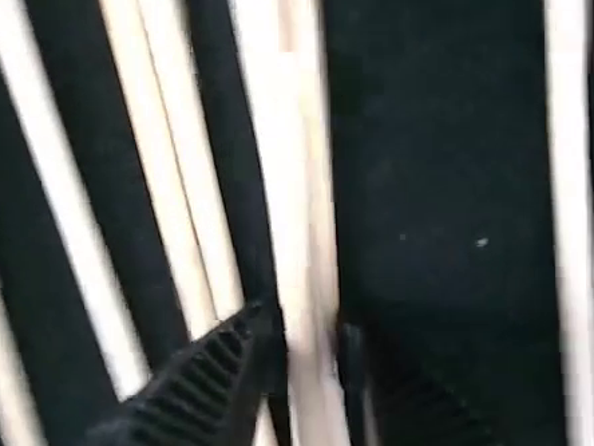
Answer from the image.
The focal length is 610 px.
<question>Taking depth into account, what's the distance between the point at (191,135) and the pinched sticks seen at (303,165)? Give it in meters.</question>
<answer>The segment joining the point at (191,135) and the pinched sticks seen at (303,165) has a length of 0.020 m.</answer>
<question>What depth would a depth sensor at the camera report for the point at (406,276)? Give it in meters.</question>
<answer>Relative to the camera, the point at (406,276) sits at a depth of 0.115 m.</answer>
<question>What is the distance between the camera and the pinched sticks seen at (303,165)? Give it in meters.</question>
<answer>Relative to the camera, the pinched sticks seen at (303,165) sits at a depth of 0.108 m.</answer>
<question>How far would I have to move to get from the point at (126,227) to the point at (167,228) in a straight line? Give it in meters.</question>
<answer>Taking depth into account, the point at (126,227) and the point at (167,228) are 0.008 m apart.</answer>
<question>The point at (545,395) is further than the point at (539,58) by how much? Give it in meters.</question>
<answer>The distance from the camera to the point at (545,395) exceeds that to the point at (539,58) by 0.025 m.</answer>
